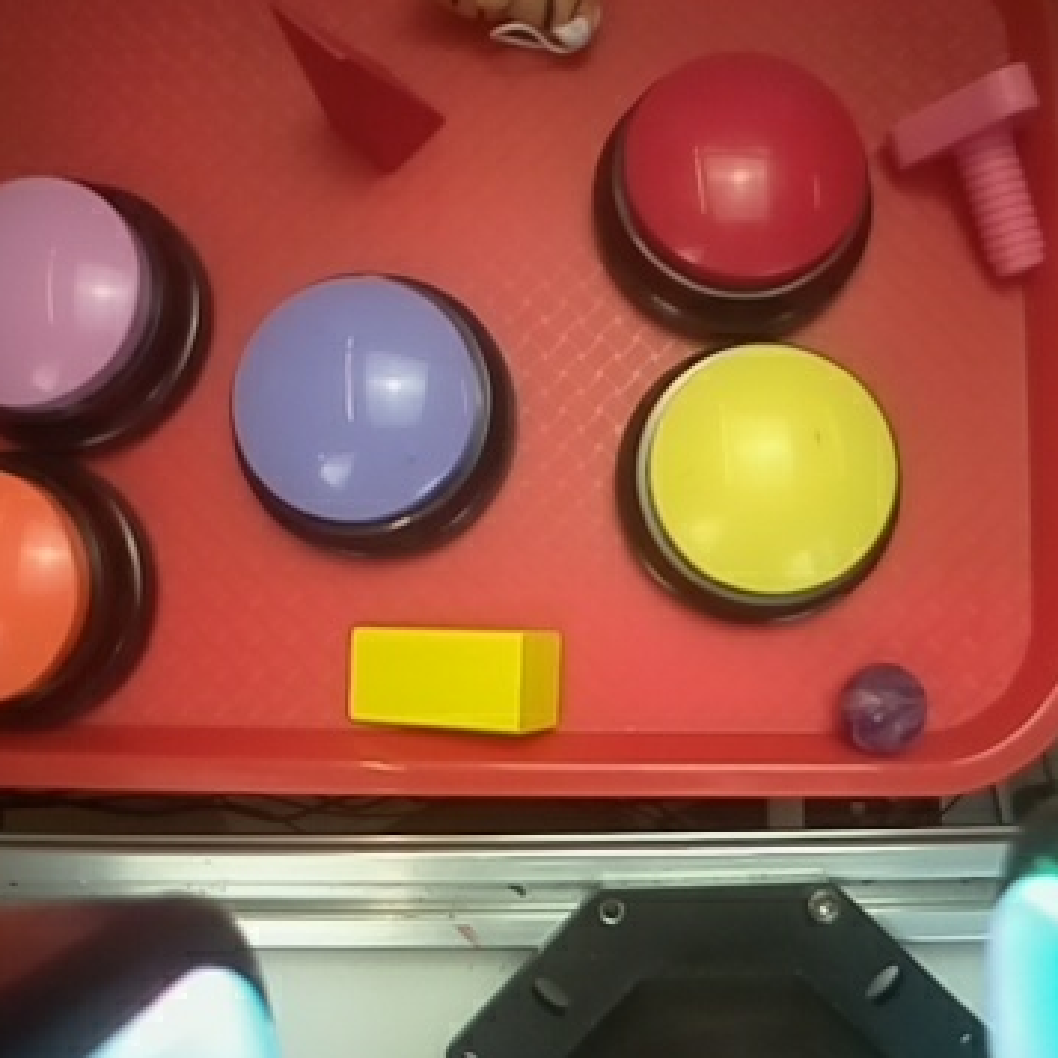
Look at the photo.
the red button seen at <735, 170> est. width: 72 millimeters
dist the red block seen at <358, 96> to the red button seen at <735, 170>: 112 millimeters
